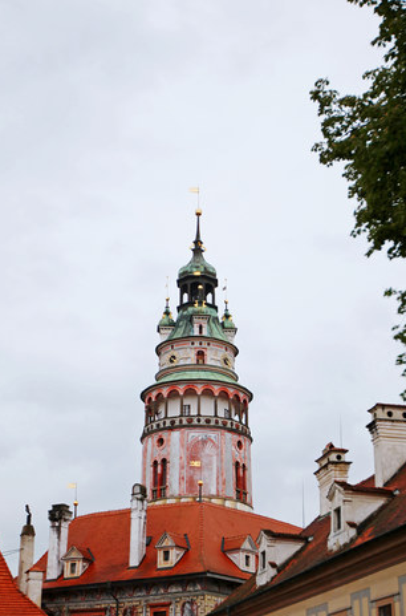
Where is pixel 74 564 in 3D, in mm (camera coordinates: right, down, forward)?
(-6135, 12303, 42425)

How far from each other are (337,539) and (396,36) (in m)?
13.1

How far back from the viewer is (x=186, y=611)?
1495 inches

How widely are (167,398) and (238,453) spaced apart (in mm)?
5981

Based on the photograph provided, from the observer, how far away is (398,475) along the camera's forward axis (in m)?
23.2

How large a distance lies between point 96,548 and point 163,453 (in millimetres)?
14293

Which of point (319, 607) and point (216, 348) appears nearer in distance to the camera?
point (319, 607)

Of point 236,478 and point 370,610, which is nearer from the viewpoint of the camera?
point 370,610

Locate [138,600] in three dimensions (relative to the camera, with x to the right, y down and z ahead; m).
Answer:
(-2.88, 13.08, 39.55)

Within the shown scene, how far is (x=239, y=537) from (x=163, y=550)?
376 centimetres

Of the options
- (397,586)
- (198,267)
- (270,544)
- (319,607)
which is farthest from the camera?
(198,267)

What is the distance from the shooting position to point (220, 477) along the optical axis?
5666 cm

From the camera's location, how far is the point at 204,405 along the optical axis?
5939 centimetres

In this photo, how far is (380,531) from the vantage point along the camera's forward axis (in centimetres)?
1923

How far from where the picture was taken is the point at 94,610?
40643 mm

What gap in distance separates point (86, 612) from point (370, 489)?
23.3m

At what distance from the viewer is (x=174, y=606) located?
38355 mm

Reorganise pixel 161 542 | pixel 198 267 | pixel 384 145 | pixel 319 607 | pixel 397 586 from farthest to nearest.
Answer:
pixel 198 267 > pixel 161 542 > pixel 319 607 > pixel 397 586 > pixel 384 145

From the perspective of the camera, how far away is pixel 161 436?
2320 inches

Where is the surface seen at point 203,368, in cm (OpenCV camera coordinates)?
(4, 410, 6072)

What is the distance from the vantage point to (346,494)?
21.5 meters

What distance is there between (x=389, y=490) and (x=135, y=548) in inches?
873

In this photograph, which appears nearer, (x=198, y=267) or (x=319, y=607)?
(x=319, y=607)
